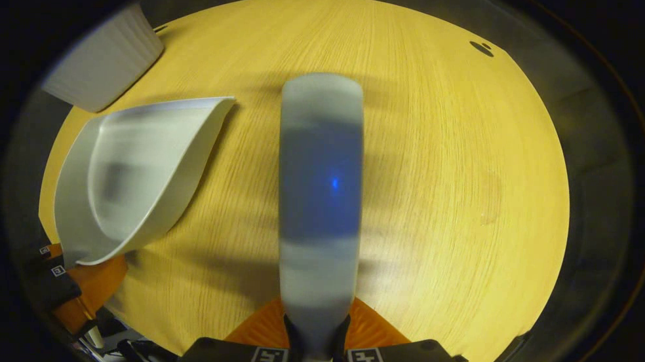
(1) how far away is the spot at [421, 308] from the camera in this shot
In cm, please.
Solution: 11.7 centimeters
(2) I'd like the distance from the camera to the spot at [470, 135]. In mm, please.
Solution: 155 millimeters
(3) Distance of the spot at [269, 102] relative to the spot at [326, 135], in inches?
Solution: 3.9 inches
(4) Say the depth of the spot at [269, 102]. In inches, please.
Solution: 6.3 inches
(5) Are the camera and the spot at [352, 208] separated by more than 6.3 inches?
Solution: no
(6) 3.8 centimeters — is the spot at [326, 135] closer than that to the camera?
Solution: no
